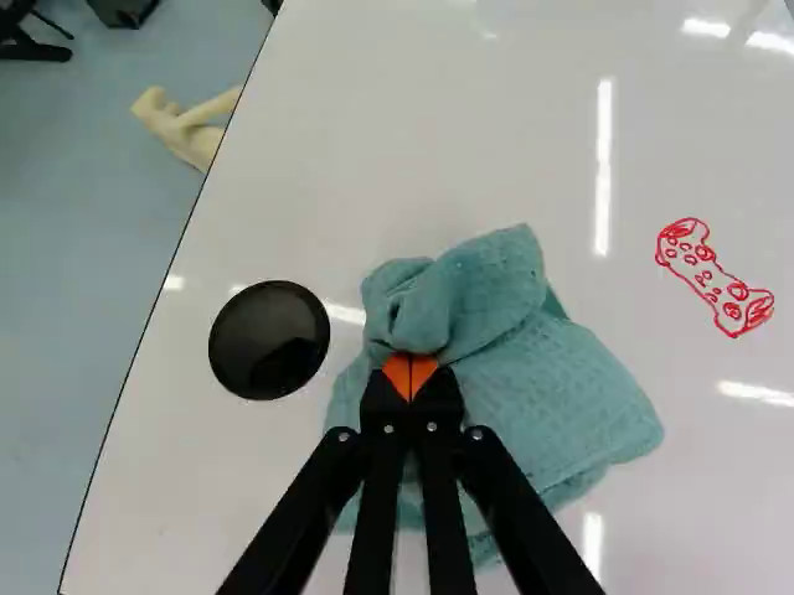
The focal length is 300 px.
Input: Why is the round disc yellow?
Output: It's black, not yellow.
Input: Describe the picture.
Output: A black gripper with orange tips is at a crumpled teal cloth on a glossy white table, near a round black disc and a red bone-shaped drawing.
Input: How broad is the round black grommet at (271, 341)? No need to be exact. Say it as you would aloud.
Output: ninety millimetres
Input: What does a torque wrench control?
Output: How tightly a fastener is turned
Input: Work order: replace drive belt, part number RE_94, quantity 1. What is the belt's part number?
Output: The part number is RE_94.
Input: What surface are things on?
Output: They are on a shiny white tabletop.
